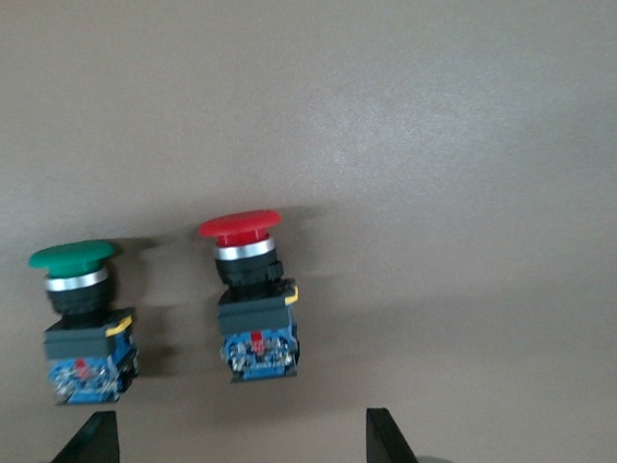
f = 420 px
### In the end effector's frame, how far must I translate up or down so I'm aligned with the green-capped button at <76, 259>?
Up: 5.8 centimetres.

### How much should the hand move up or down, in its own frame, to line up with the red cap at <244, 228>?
Up: 7.2 centimetres.

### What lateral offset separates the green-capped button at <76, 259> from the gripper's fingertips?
Left: 7.9 centimetres.

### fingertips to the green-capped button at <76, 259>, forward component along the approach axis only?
4.1 centimetres.

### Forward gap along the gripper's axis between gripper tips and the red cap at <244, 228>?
3.4 centimetres.

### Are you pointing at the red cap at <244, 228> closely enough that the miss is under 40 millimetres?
No.

